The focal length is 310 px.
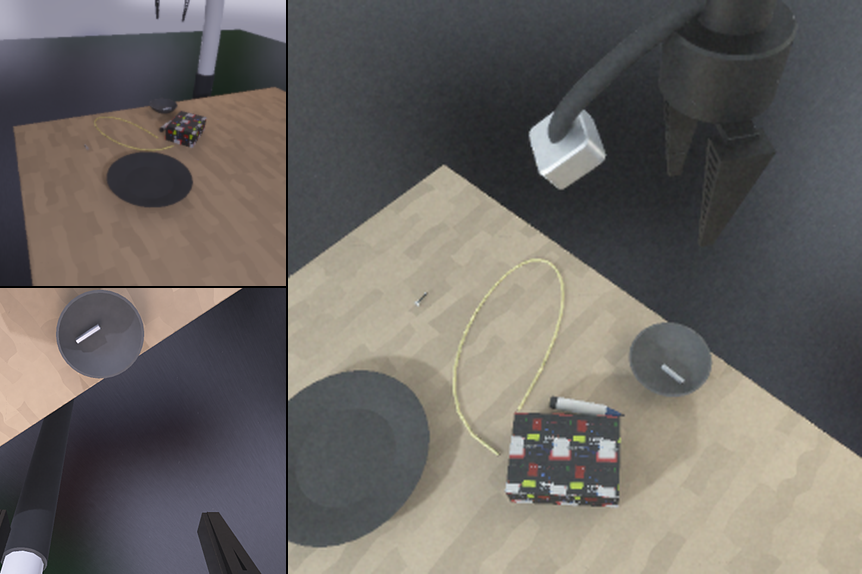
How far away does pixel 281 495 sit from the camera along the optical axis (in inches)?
61.75

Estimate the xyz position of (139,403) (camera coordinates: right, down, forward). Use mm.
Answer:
(-16, -107, 1211)

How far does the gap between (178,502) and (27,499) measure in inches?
38.76

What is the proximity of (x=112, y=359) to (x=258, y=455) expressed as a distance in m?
1.173

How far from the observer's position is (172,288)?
364mm

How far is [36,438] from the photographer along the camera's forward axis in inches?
49.00

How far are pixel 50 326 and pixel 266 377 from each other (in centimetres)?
101.9

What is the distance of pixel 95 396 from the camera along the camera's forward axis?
1.173 m

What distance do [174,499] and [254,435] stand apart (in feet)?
1.530

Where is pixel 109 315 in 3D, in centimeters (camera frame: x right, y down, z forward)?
(-4.0, -13.7, 36.6)

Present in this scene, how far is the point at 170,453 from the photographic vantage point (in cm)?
136.1

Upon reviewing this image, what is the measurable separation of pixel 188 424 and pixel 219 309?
0.440m

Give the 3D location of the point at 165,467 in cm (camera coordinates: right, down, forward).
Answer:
(9.6, 16.2, 140.2)

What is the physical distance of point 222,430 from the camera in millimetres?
1324

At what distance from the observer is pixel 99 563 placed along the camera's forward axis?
5.700 feet

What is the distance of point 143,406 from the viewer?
4.006 ft

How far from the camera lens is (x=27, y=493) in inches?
26.60
